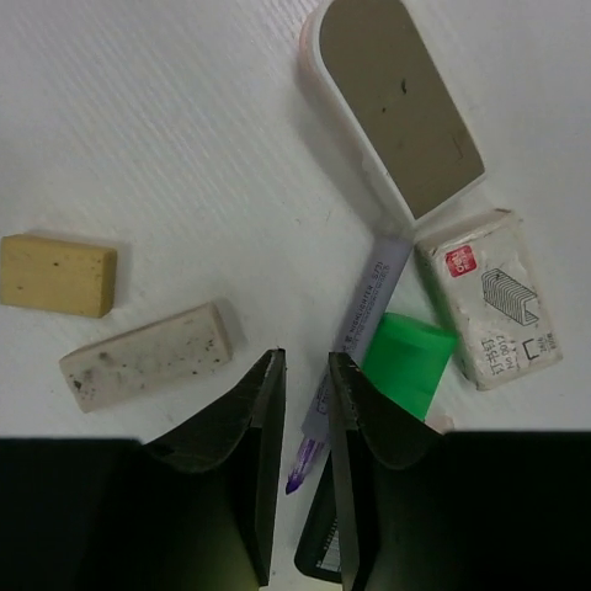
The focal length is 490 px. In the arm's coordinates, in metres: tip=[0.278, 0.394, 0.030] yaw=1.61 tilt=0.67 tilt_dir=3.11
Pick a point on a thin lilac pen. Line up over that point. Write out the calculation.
Thin lilac pen: at (369, 303)
Where the gripper would land: (302, 339)
Gap right in the picture ≈ 0.023 m
Gap up in the picture ≈ 0.014 m
Picture right, in the arm's axes = (cos(yaw), sin(yaw)) = (cos(1.61), sin(1.61)) = (-0.039, 0.999)
Picture up, in the arm's axes = (-sin(yaw), cos(yaw)) = (-0.999, -0.039)
Move = gap right × picture right + gap up × picture up = 0.023 × (-0.039, 0.999) + 0.014 × (-0.999, -0.039) = (-0.015, 0.022) m
Goal = tip + move = (0.278, 0.394) + (-0.015, 0.022) = (0.263, 0.416) m
Distance to move = √((-0.015)² + 0.022²) = 0.027 m
Lined up before the move (within 0.02 m)? 0.027 ≥ 0.02, so no
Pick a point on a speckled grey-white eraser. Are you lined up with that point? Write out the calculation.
Speckled grey-white eraser: at (147, 358)
Where the gripper would land: (302, 339)
Gap right in the picture ≈ -0.052 m
Gap up in the picture ≈ -0.002 m
Picture right, in the arm's axes = (cos(yaw), sin(yaw)) = (cos(1.61), sin(1.61)) = (-0.039, 0.999)
Picture up, in the arm's axes = (-sin(yaw), cos(yaw)) = (-0.999, -0.039)
Move = gap right × picture right + gap up × picture up = -0.052 × (-0.039, 0.999) + (-0.002) × (-0.999, -0.039) = (0.004, -0.052) m
Goal = tip + move = (0.278, 0.394) + (0.004, -0.052) = (0.282, 0.342) m
Distance to move = √(0.004² + (-0.052)²) = 0.052 m
Lined up (within 0.02 m)? 0.052 ≥ 0.02, so no
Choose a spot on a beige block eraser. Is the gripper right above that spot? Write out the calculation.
Beige block eraser: at (58, 275)
Where the gripper would land: (302, 339)
Gap right in the picture ≈ -0.077 m
Gap up in the picture ≈ 0.027 m
Picture right, in the arm's axes = (cos(yaw), sin(yaw)) = (cos(1.61), sin(1.61)) = (-0.039, 0.999)
Picture up, in the arm's axes = (-sin(yaw), cos(yaw)) = (-0.999, -0.039)
Move = gap right × picture right + gap up × picture up = -0.077 × (-0.039, 0.999) + 0.027 × (-0.999, -0.039) = (-0.024, -0.078) m
Goal = tip + move = (0.278, 0.394) + (-0.024, -0.078) = (0.254, 0.316) m
Distance to move = √((-0.024)² + (-0.078)²) = 0.082 m
Lined up (within 0.02 m)? 0.082 ≥ 0.02, so no
